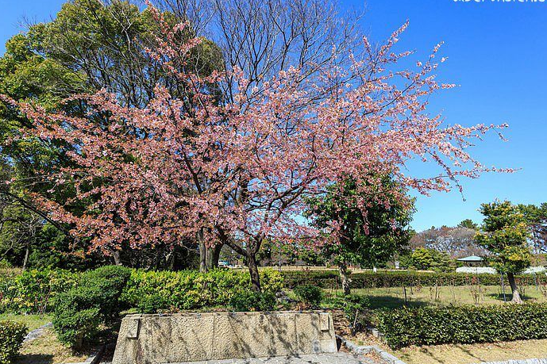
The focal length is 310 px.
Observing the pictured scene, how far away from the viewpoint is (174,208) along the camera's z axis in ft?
22.6

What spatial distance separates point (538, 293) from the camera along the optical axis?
1680cm

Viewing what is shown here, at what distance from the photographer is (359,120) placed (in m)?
6.72

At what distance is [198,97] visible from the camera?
678cm

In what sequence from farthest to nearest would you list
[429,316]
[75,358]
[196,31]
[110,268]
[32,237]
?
[32,237]
[196,31]
[110,268]
[429,316]
[75,358]

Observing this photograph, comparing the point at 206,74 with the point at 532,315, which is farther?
the point at 206,74

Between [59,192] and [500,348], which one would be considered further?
[59,192]

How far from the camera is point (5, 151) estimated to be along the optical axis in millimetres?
11392

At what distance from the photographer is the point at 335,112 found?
627 centimetres

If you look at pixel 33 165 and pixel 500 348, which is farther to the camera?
pixel 33 165

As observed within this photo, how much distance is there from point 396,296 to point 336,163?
11.2 metres

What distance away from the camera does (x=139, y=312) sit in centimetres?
641

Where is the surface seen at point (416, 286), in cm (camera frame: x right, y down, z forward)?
(867, 635, 1864)

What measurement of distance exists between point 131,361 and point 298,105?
6.47 m

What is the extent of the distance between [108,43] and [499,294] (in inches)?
895

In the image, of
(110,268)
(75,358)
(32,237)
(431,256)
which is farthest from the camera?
(431,256)

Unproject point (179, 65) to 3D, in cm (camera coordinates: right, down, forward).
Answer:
(-241, -299, 783)

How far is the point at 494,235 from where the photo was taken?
553 inches

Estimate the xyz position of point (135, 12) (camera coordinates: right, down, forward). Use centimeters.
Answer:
(-534, -658, 1184)

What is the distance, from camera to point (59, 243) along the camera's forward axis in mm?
14870

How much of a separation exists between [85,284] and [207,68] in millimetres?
8540

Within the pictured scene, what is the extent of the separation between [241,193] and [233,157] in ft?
5.60

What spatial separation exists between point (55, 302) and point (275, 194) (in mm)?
4725
